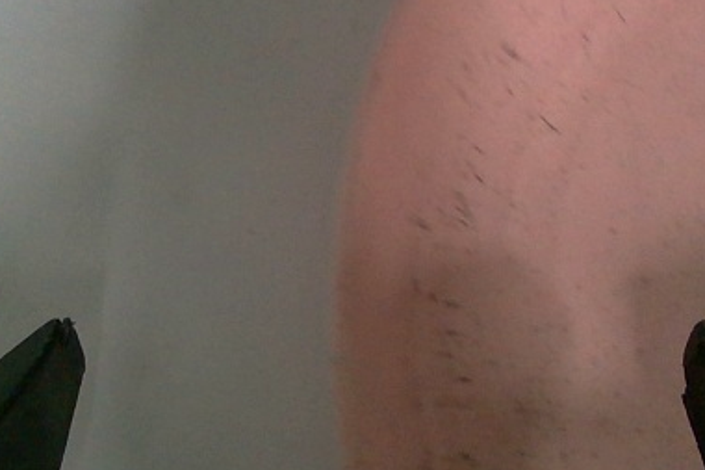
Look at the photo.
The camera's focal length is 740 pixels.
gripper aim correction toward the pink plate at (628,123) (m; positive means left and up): (-0.05, +0.01)
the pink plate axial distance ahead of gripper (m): 0.04
